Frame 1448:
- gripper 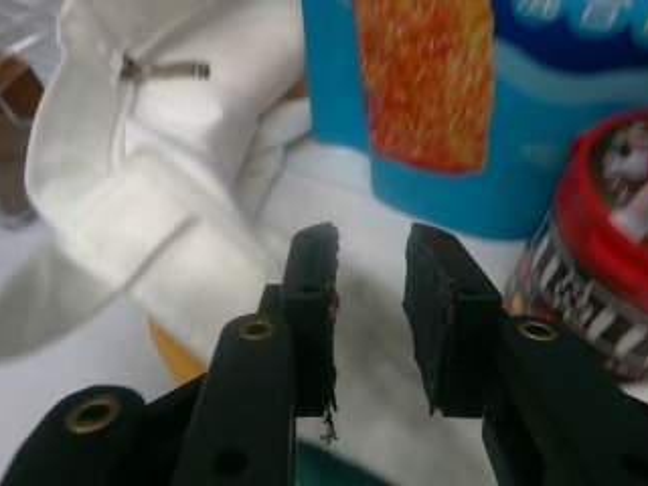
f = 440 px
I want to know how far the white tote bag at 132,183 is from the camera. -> Its depth is about 5.3 in.
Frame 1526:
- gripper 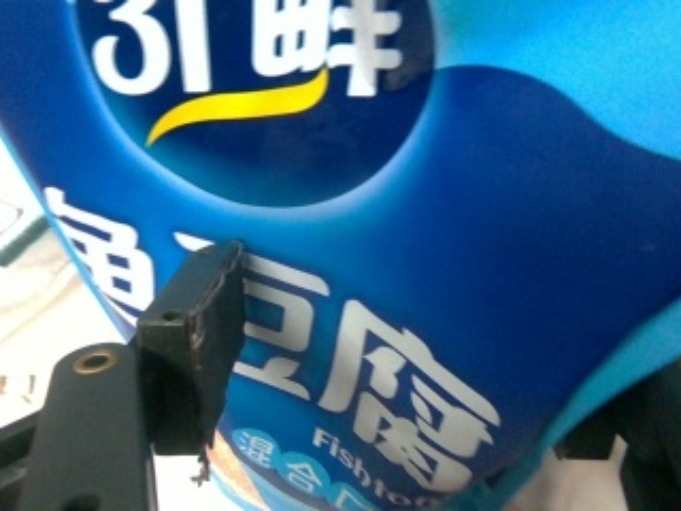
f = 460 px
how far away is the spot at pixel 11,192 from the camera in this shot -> The spot at pixel 11,192 sits about 13.8 in away.
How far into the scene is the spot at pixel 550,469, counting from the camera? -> 6.6 in from the camera.
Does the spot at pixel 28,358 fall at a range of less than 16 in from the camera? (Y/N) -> Y
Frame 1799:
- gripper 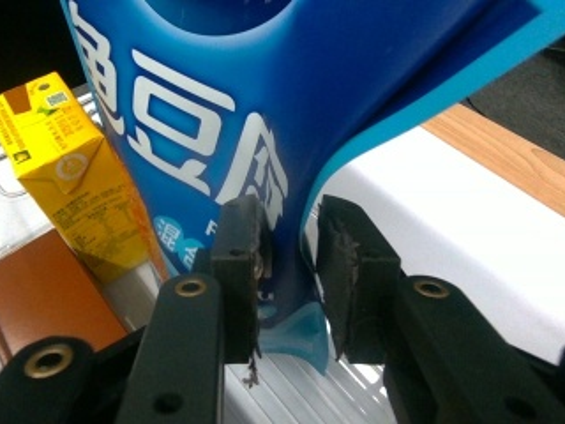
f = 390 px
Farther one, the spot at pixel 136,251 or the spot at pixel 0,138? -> The spot at pixel 136,251 is the farther one.
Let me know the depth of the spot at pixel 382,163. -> 12.4 in from the camera.
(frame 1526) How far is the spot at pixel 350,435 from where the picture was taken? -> Close to 4.4 in.
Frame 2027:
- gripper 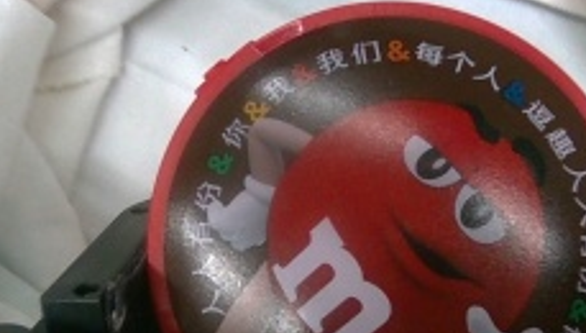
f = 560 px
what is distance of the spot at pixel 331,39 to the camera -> Close to 3.0 in.
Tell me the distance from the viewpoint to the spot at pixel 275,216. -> It's 3.0 in away.
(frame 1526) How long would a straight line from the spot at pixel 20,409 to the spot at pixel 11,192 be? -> Just about 9.2 in.
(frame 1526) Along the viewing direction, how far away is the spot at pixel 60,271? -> Around 8.2 in.
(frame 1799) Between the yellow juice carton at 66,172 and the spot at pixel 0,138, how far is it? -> Roughly 1.3 in in a straight line.
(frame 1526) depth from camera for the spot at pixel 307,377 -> Depth: 4.1 in.
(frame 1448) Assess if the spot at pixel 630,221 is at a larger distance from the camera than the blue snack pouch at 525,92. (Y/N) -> N
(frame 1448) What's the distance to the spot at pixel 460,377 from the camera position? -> Close to 2.9 in.
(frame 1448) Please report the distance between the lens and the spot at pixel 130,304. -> Its depth is about 7.2 in.
